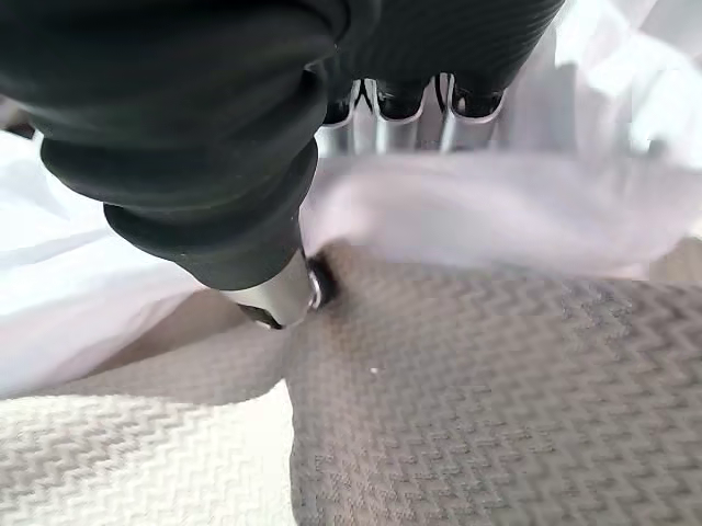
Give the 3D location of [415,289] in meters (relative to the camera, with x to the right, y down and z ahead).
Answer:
(0.020, 0.003, 0.085)

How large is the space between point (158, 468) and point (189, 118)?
0.085 meters

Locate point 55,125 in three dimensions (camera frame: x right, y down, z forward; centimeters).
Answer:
(-3.8, -2.1, 4.7)

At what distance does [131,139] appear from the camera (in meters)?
0.049

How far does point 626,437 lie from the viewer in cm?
5.3

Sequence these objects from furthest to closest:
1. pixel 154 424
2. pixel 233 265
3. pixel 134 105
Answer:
1. pixel 154 424
2. pixel 233 265
3. pixel 134 105

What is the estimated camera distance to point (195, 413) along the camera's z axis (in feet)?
0.312

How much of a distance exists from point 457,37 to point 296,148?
5.6cm

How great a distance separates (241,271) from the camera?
0.070 m

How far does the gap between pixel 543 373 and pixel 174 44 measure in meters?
0.077

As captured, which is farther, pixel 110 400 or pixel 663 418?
pixel 110 400

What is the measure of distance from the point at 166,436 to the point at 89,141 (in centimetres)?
7.5

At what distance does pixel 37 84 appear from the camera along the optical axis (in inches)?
1.63

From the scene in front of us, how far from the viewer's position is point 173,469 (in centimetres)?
8.9

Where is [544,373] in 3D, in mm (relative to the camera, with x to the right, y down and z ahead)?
(39, 17, 64)

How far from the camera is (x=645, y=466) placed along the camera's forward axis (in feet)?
0.163

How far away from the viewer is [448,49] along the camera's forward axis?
0.292ft

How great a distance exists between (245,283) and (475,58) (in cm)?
8.4

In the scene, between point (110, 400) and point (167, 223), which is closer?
point (167, 223)

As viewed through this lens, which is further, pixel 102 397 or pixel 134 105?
pixel 102 397

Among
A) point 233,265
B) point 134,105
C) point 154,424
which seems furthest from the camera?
point 154,424

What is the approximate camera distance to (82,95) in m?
0.043
